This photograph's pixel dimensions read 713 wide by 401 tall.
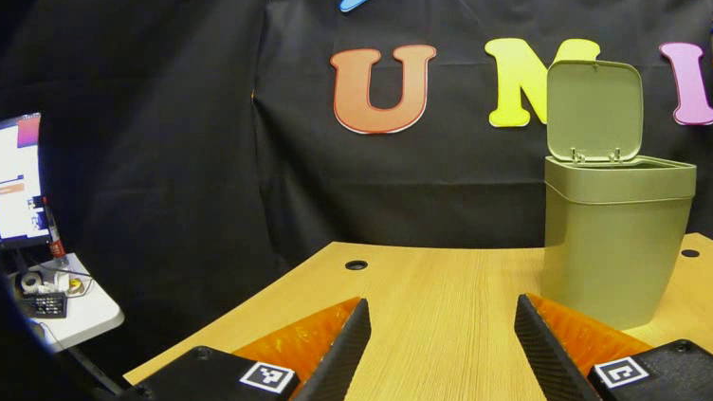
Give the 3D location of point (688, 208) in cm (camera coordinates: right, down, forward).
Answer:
(40.5, 2.4, 20.6)

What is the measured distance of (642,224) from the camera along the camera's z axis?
0.792ft

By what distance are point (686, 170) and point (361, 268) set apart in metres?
0.654

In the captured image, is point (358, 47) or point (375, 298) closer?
point (375, 298)

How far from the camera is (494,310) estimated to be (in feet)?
1.444

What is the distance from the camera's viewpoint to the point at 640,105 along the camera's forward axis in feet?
1.101

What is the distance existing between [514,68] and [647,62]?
0.433 m

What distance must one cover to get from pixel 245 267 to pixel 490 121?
905 millimetres

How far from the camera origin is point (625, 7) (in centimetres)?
46.1

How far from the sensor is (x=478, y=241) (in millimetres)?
790

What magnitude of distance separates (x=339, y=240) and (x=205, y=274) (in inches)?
17.84

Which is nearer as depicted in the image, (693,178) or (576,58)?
(693,178)

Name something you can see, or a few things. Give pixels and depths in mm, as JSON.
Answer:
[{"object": "bin", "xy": [617, 241], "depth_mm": 262}]

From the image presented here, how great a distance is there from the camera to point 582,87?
1.242 ft

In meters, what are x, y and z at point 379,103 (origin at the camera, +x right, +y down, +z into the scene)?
(0.057, -0.315, 0.836)

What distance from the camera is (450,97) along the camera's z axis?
0.778m

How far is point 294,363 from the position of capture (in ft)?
0.314
